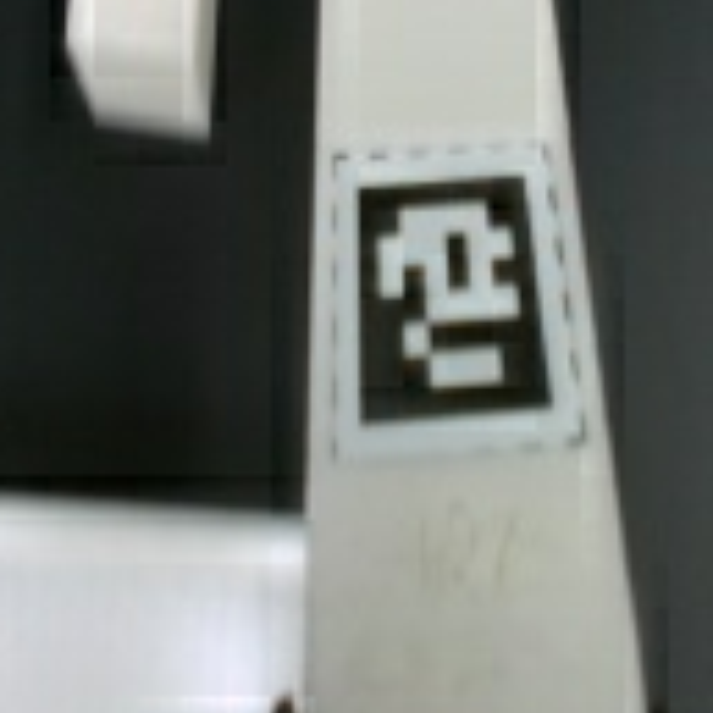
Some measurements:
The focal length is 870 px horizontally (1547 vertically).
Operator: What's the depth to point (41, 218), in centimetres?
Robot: 24.2
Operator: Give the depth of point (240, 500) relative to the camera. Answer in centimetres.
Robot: 23.6
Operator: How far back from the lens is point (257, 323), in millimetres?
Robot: 241
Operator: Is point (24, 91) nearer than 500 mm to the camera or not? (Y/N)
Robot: Y
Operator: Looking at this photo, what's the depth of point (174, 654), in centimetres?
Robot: 23.0
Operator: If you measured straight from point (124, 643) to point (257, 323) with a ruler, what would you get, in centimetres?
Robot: 5.8
